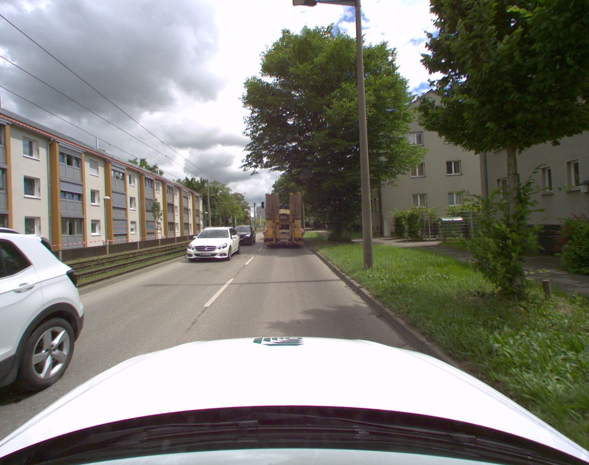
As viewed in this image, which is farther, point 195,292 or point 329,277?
point 329,277

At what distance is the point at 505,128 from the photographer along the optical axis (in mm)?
4536

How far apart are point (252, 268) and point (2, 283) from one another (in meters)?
8.45

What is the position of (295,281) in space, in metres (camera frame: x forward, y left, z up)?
(8.16, 0.00, -1.30)

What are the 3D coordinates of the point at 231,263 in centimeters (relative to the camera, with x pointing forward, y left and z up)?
(1226, 262, -124)

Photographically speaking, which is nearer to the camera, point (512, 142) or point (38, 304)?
point (38, 304)

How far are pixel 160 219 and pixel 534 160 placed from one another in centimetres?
3848

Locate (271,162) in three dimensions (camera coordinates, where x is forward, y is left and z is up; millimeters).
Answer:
(19467, 1543, 4485)

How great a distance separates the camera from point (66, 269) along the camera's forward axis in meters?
3.20

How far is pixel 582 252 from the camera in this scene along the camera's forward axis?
7.70 meters

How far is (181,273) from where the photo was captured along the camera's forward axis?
970 centimetres

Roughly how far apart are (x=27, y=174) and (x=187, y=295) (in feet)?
65.8

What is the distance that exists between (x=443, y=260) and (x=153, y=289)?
7.74 metres

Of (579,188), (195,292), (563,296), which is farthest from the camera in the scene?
(579,188)

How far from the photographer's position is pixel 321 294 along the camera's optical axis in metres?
6.66

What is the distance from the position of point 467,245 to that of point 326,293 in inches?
120

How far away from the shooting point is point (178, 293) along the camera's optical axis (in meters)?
6.76

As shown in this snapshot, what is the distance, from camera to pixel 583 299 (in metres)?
4.65

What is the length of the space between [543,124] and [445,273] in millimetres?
3906

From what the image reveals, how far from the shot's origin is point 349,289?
713cm

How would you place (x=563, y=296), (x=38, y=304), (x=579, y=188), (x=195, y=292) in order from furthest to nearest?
1. (x=579, y=188)
2. (x=195, y=292)
3. (x=563, y=296)
4. (x=38, y=304)

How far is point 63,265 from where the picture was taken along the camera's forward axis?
318 centimetres

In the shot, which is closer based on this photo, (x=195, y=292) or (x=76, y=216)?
(x=195, y=292)
